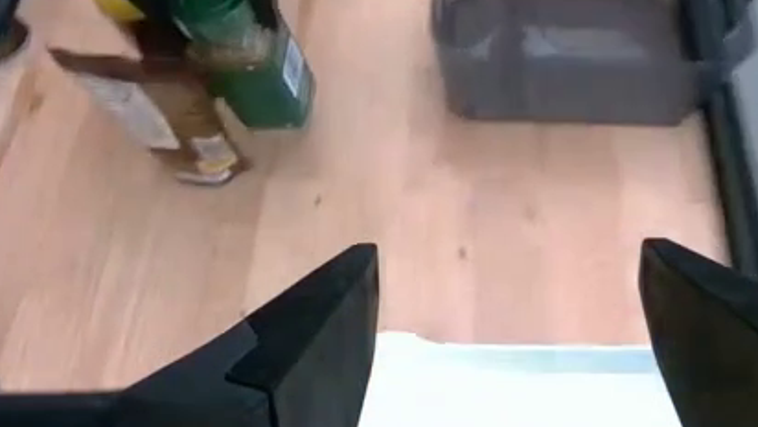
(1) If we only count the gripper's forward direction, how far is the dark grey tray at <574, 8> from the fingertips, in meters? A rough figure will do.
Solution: 0.39 meters ahead.
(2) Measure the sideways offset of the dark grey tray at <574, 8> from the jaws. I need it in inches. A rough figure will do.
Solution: Roughly 3 inches right for the dark grey tray at <574, 8>.
